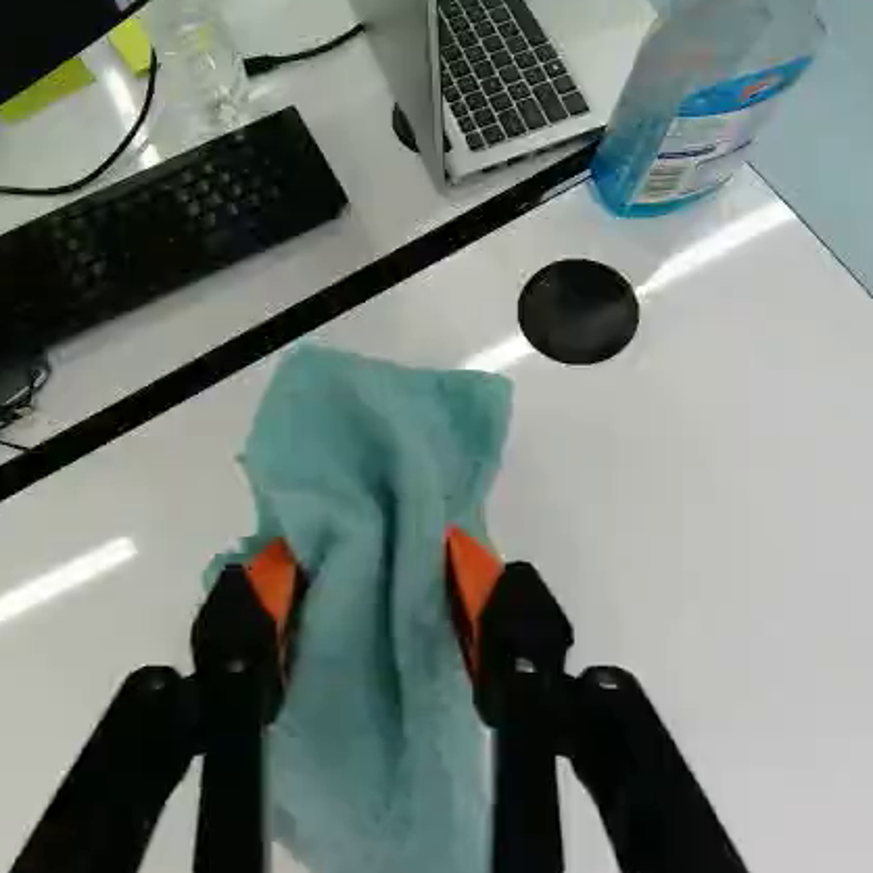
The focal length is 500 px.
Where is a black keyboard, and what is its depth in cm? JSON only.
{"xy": [101, 249], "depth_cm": 41.5}
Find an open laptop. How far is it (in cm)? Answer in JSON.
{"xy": [516, 42], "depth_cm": 42.0}
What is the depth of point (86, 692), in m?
0.361
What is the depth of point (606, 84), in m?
0.405
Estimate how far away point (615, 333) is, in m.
0.379
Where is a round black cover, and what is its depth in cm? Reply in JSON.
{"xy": [579, 312], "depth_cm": 38.5}
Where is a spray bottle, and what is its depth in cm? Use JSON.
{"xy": [704, 134], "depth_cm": 31.3}
